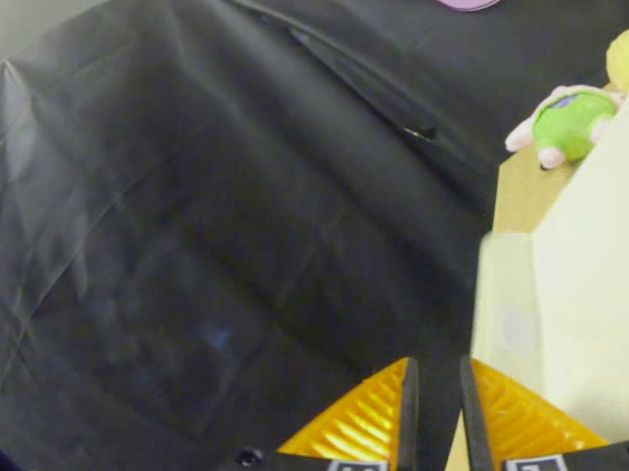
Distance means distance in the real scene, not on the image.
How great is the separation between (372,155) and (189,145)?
405mm

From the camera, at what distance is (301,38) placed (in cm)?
79.4

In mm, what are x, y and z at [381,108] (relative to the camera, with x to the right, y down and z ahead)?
(145, -347, 818)

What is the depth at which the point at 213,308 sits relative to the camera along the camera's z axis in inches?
25.39

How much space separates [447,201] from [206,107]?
2.001 feet

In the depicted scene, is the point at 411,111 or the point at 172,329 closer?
the point at 172,329

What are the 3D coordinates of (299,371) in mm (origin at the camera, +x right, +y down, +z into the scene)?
(-43, 284, 642)

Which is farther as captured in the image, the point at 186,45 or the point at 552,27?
the point at 186,45

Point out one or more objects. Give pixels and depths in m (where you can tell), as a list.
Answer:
- black cloth wall (187,229): 0.675 m
- wooden table (523,198)
- green plush toy (572,124): 0.388 m

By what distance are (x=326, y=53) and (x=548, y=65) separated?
52.6 centimetres

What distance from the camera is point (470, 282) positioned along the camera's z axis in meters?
0.779

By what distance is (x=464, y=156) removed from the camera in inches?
32.03

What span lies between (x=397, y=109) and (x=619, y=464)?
0.870 meters

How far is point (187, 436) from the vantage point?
1.806ft

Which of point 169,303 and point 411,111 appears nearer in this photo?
point 169,303

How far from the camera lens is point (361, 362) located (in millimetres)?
677

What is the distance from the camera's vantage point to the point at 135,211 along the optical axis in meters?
0.658

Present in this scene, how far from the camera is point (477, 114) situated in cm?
76.6
